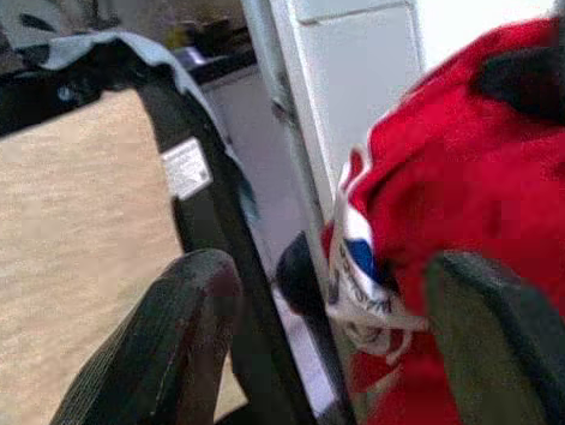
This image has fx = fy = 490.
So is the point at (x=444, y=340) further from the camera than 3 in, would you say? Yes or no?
Yes

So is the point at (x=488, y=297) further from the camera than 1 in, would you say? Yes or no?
Yes

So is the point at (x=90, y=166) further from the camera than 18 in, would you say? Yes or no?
No

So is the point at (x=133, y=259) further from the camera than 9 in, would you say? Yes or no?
Yes

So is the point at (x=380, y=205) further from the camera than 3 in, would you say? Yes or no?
Yes

